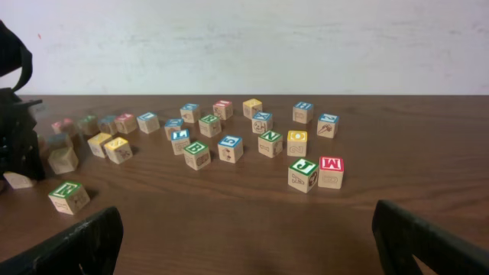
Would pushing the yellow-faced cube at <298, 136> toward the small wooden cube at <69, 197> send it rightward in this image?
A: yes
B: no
B
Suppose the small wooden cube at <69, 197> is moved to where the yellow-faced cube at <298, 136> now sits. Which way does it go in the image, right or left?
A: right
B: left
A
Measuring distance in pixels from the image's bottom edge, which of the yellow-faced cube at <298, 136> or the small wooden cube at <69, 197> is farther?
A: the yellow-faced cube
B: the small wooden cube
A
